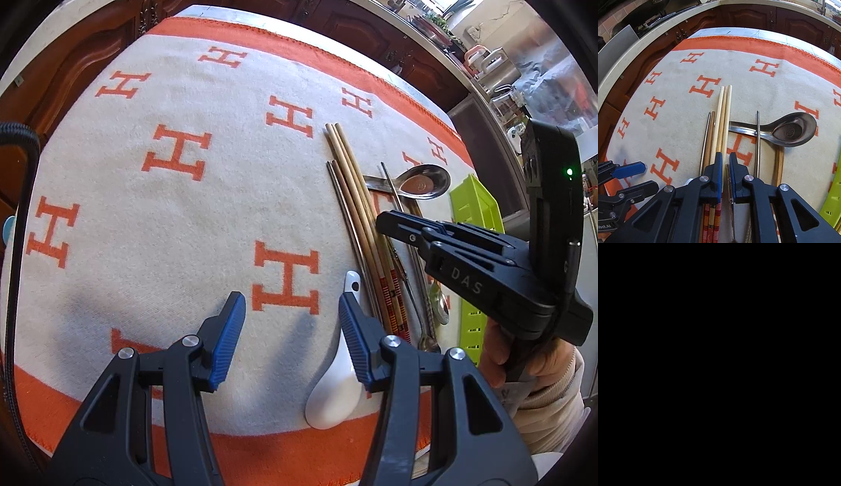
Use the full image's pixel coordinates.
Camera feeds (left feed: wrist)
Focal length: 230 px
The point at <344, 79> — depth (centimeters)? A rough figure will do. Close to 27 cm.
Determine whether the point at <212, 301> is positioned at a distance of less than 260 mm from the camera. yes
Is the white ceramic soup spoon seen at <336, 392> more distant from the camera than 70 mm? yes
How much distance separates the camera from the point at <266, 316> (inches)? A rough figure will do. 5 in, roughly.
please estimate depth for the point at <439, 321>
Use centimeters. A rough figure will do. Approximately 19 cm.
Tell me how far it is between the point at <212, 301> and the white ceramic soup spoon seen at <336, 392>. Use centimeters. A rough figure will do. Just about 10 cm.
